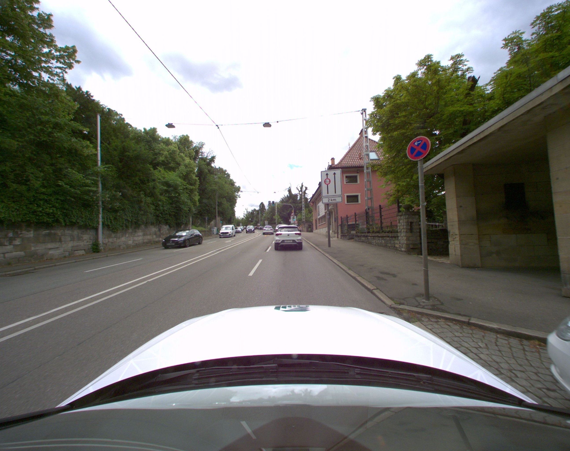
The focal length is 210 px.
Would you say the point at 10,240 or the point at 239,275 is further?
the point at 10,240

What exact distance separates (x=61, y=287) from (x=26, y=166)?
8501mm

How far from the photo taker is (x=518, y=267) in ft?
19.8

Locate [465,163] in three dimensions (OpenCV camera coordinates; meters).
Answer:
(5.20, -1.77, 6.29)

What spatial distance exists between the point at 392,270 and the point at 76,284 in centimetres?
893

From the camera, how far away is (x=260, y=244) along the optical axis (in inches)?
681

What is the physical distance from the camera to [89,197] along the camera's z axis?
12.3 metres

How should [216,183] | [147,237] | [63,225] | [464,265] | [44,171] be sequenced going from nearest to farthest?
[464,265] < [44,171] < [63,225] < [147,237] < [216,183]

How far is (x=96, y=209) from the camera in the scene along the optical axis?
1330 centimetres

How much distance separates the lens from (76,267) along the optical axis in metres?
9.12

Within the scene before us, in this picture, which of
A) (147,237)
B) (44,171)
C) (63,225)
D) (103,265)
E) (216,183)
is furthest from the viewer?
(216,183)

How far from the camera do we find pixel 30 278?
7.08 meters

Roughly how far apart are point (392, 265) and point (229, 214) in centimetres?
4665

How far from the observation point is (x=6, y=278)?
7.26 meters

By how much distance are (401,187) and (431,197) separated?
320 cm

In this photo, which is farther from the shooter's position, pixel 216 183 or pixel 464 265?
pixel 216 183

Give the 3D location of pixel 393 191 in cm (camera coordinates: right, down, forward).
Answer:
(490, -148, 996)

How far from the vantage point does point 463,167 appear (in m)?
6.29

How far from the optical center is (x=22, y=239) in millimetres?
9735

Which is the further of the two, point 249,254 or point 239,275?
point 249,254

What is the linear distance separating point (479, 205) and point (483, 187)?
573 millimetres

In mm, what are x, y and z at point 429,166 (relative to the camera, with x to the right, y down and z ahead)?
(4391, -1768, 6657)

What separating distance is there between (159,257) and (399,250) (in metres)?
11.9
